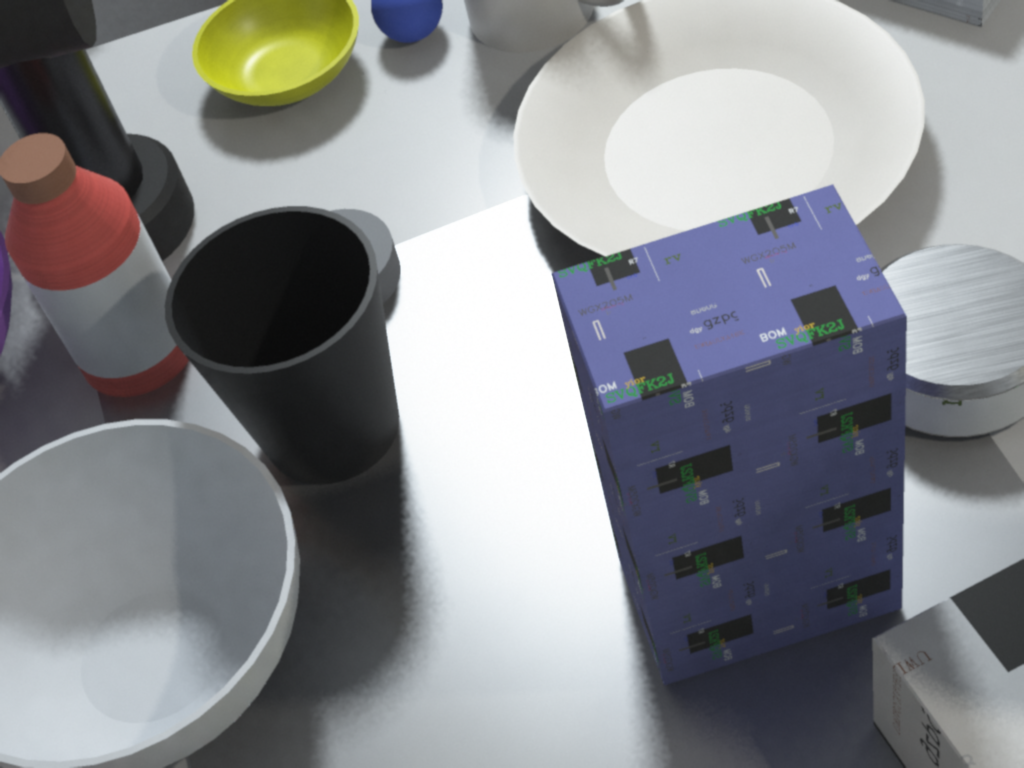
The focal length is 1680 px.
The bottle at (90,267) — depth in centimeters?
74.0
How far is the box at (746,428) away from the plate at (714,117) in centimeters?
33.7
Say the depth of the cup at (283,314). Answer in centimeters.
76.1
In this image, is the plate at (714,117) over 200 cm away from the camera? Answer yes or no.
no
How far back from the lens is the box at (746,428) in centimeters?
54.8
